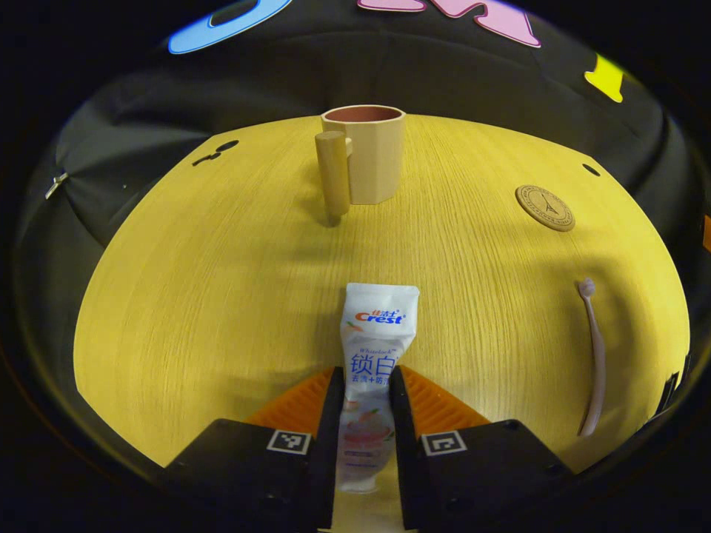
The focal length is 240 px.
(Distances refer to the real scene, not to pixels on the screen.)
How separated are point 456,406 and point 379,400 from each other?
0.040 metres

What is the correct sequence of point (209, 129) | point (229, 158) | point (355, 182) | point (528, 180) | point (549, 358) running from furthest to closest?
point (209, 129) > point (229, 158) > point (528, 180) > point (355, 182) > point (549, 358)

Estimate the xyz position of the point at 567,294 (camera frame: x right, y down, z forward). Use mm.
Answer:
(199, 29, 155)

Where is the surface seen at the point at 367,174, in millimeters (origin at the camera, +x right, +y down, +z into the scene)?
(10, -92, 193)

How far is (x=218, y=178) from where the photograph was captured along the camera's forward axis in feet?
0.979

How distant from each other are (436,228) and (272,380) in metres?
0.195

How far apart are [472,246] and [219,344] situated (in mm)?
230

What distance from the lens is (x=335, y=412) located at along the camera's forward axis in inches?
3.51

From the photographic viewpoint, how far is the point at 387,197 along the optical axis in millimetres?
227

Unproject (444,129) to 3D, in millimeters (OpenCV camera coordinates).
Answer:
(165, -300, 359)

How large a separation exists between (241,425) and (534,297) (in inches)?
8.79

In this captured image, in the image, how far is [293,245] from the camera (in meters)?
0.204

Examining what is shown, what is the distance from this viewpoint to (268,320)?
16.2cm

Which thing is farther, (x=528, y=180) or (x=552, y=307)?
(x=528, y=180)

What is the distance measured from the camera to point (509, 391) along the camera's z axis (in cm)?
11.7

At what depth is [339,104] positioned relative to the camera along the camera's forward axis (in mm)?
405

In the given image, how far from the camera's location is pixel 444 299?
166mm

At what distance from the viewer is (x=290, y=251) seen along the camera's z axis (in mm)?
200

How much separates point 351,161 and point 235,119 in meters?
0.506

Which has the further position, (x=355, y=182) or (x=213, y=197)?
(x=213, y=197)

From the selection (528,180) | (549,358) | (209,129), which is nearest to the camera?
(549,358)

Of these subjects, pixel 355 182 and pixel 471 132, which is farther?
pixel 471 132

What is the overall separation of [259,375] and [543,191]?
1.327ft
